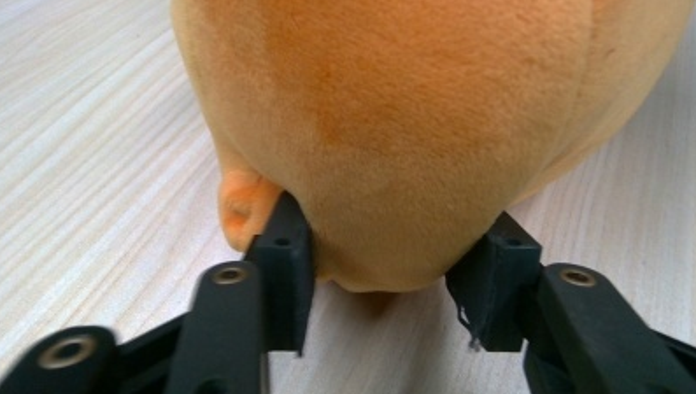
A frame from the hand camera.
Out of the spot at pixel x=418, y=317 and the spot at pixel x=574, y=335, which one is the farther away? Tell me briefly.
The spot at pixel x=418, y=317, I'd say.
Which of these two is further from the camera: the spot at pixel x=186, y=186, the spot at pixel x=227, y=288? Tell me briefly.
The spot at pixel x=186, y=186, by depth.
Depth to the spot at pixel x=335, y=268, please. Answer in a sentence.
The depth is 88 millimeters.
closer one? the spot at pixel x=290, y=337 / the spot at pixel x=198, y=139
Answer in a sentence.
That would be the spot at pixel x=290, y=337.
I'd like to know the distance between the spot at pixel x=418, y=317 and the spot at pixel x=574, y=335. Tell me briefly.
62 millimeters
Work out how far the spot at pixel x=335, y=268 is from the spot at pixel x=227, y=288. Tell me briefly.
About 30 millimeters.
